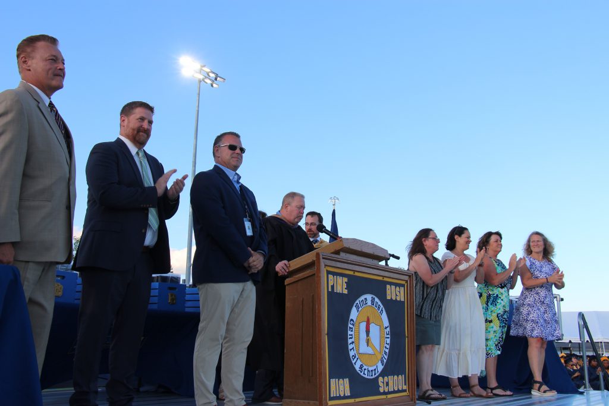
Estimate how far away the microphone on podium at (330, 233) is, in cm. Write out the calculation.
Edge pixels: (316, 225), (337, 239)
Real span ≈ 18.4 cm
Span in pixels = √((337 − 316)² + (239 − 225)²) = 25 px
Focal length ≈ 560 px
Distance from the camera = focal length × real span / span in pixels = 560 × 18.4 / 25 = 412.2 cm
